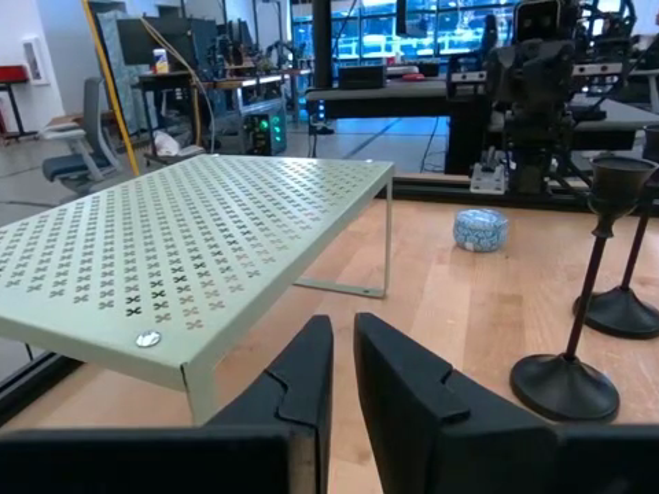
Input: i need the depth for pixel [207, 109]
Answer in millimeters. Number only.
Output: 4623
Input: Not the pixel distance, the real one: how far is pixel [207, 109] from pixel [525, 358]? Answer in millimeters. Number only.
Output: 4755
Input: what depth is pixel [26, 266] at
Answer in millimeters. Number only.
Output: 230
